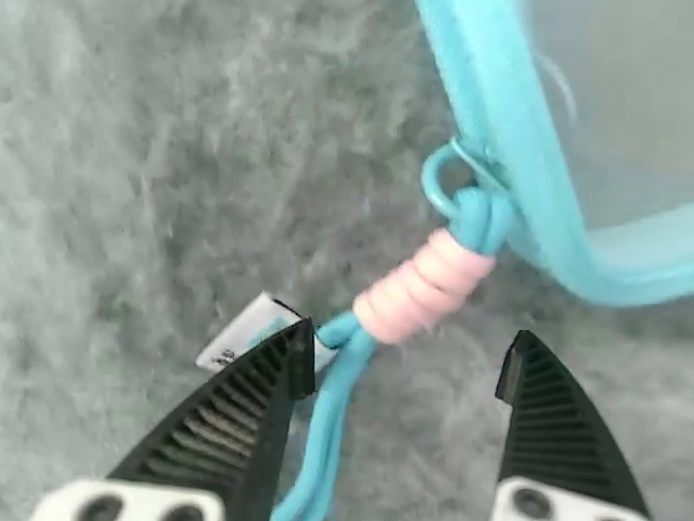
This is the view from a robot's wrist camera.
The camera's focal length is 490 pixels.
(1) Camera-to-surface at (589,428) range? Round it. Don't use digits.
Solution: Nine centimetres.
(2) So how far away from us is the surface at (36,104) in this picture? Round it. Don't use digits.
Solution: Thirteen centimetres.
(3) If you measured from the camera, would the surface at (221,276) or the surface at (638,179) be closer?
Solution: The surface at (638,179).
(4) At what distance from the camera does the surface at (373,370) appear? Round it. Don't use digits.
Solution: Fourteen centimetres.
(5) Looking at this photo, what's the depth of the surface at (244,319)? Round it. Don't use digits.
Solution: Fourteen centimetres.
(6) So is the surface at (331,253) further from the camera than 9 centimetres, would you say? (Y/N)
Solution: Y.
